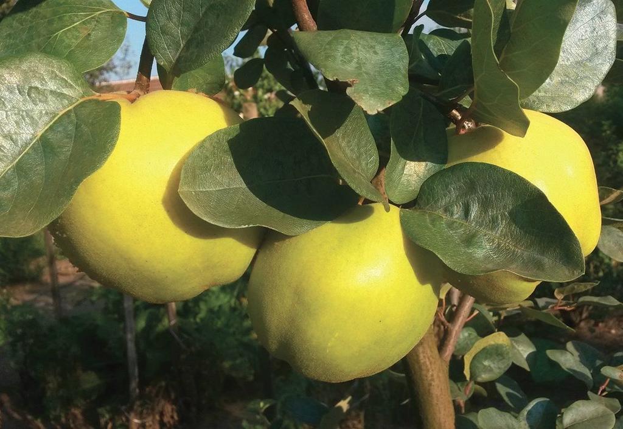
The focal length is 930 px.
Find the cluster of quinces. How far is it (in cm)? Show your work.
Location: (313, 271)
Opposite edges: (51, 226), (589, 252)
Apparent size = sqrt((589 - 51)**2 + (252 - 226)**2) = 539 px
Actual size ~ 25.1 cm
Depth = focal length * actual size / apparent size = 930 * 25.1 / 539 = 43.3 cm
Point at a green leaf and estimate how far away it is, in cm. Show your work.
Location: (493, 224)
Opposite edges: (418, 198), (582, 255)
Apparent size = sqrt((582 - 418)**2 + (255 - 198)**2) = 174 px
Actual size ~ 7.6 cm
Depth = focal length * actual size / apparent size = 930 * 7.6 / 174 = 40.6 cm
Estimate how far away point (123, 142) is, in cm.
41.6
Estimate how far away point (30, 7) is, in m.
0.452
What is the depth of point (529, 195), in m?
0.399
